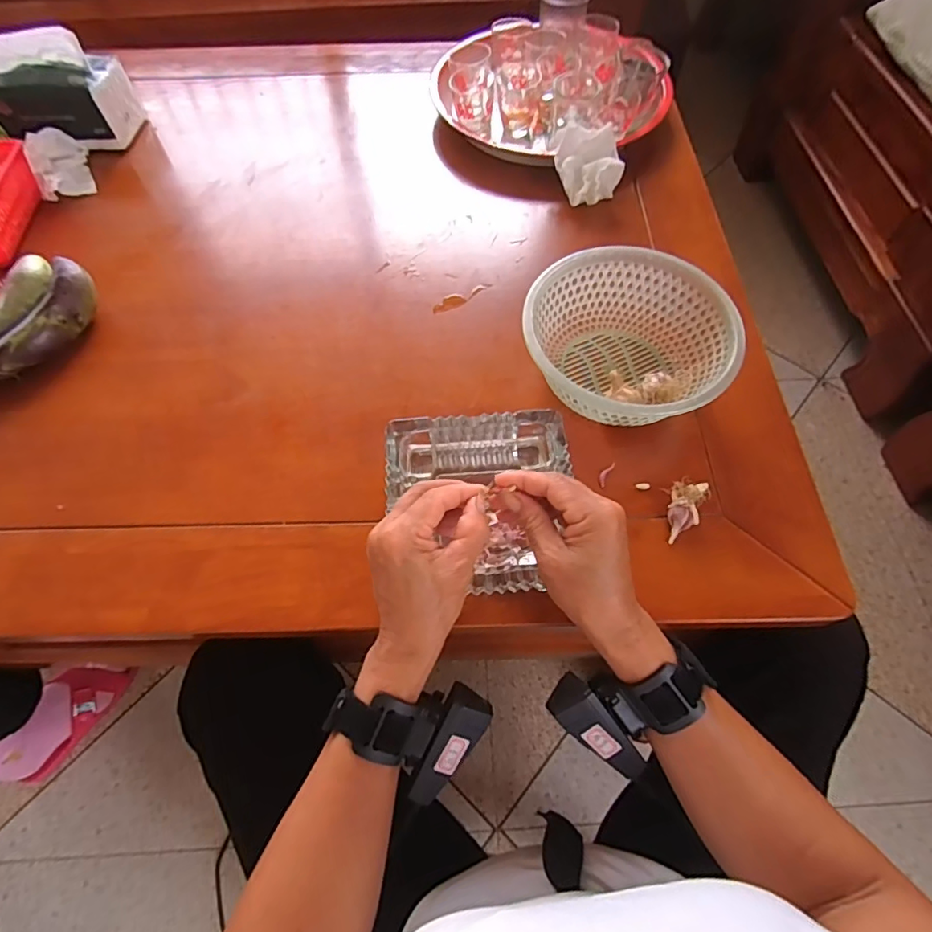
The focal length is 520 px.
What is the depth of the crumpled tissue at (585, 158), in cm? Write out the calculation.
Edge pixels: (573, 119), (573, 207)
Actual span ≈ 10.2 cm
Span in pixels = 207 - 119 = 88 px
Depth = focal length · actual span / span in pixels = 520 · 10.2 / 88 = 60.3 cm
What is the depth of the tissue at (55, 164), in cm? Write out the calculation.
Edge pixels: (52, 127), (68, 197)
Actual span ≈ 8.7 cm
Span in pixels = √((68 - 52)² + (197 - 127)²) = 72 px
Depth = focal length · actual span / span in pixels = 520 · 8.7 / 72 = 62.8 cm
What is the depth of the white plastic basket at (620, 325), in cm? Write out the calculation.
Edge pixels: (522, 335), (745, 335)
Actual span ≈ 20.3 cm
Span in pixels = 745 - 522 = 223 px
Depth = focal length · actual span / span in pixels = 520 · 20.3 / 223 = 47.3 cm
